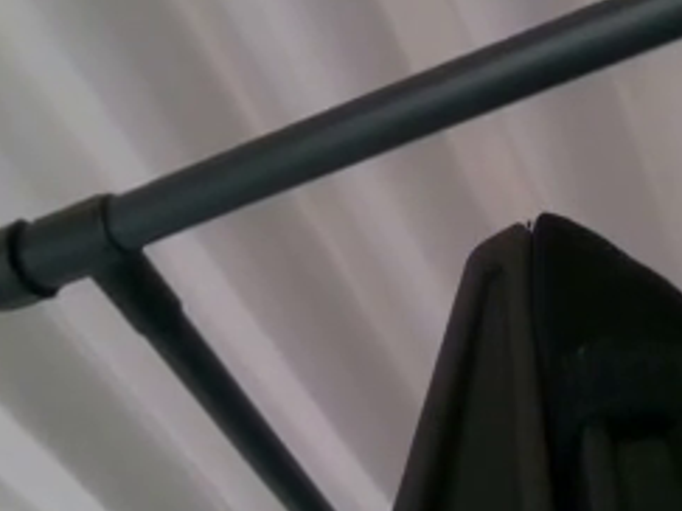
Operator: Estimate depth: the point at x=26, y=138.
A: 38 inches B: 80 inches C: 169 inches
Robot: A
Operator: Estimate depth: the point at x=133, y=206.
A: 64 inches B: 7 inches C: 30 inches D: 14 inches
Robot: D
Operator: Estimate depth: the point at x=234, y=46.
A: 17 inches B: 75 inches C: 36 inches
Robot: C
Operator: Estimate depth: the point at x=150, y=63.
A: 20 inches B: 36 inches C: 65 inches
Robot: B
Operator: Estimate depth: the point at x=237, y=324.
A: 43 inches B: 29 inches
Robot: A
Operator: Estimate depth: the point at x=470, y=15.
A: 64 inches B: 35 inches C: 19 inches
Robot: B
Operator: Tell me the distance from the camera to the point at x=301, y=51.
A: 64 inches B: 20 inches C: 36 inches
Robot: C
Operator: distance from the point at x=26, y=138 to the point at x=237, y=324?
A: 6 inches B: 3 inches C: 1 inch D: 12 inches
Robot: D
